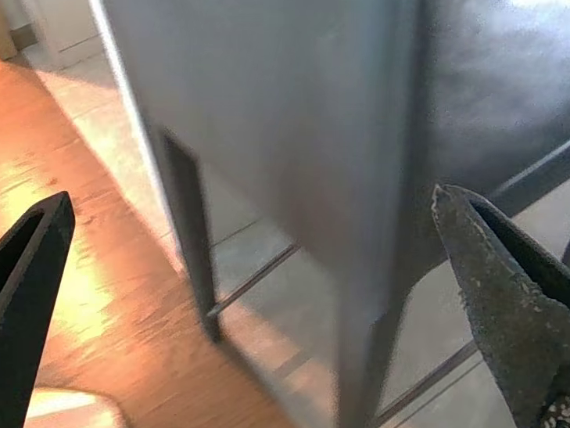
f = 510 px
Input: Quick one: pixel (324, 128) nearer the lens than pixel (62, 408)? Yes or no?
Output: yes
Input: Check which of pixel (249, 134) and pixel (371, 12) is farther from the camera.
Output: pixel (249, 134)
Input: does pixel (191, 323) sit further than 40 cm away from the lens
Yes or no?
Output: yes
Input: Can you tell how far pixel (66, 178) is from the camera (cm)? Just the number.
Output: 126.3
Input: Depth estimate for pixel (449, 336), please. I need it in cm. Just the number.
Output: 92.2
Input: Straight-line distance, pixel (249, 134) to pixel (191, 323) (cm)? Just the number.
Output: 66.7
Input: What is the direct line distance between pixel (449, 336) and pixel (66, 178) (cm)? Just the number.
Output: 96.4
